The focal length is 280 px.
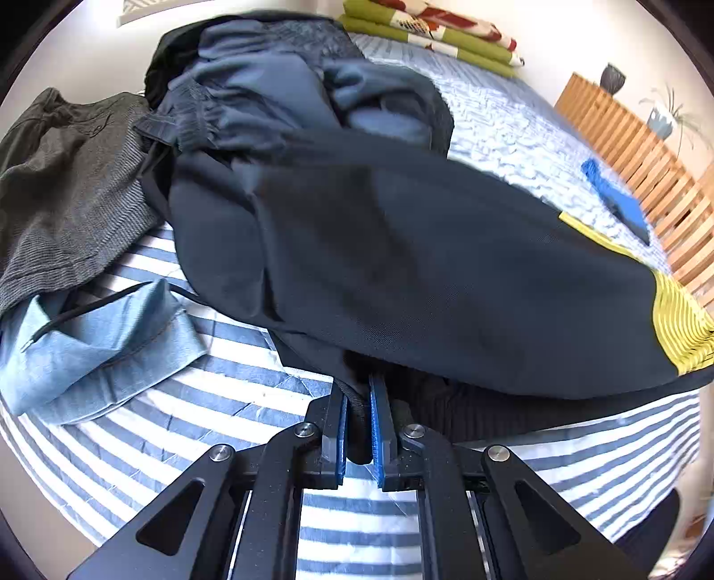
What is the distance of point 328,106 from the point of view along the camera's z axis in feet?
0.42

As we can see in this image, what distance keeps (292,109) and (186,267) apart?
0.10 metres

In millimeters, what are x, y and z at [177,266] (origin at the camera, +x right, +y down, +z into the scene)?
(-113, -25, 148)

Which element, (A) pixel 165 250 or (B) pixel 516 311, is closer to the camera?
(B) pixel 516 311

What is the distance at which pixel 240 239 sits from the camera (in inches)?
4.53

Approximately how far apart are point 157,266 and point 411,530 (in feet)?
0.70

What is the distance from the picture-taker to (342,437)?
76mm

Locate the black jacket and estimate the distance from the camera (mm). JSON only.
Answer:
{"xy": [401, 267], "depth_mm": 105}

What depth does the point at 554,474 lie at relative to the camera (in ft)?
0.40

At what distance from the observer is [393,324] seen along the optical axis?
3.95 inches

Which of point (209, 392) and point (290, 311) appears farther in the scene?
point (209, 392)

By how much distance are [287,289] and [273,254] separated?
14 millimetres

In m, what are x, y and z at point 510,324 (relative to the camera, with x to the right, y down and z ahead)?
(0.069, 0.009, 0.108)

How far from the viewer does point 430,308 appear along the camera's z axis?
0.10 metres

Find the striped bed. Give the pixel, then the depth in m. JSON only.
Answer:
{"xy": [187, 423], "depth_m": 0.111}

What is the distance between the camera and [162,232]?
0.515ft

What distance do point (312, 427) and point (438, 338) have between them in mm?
57

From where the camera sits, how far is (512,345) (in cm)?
10.8

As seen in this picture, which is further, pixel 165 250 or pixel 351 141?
pixel 165 250
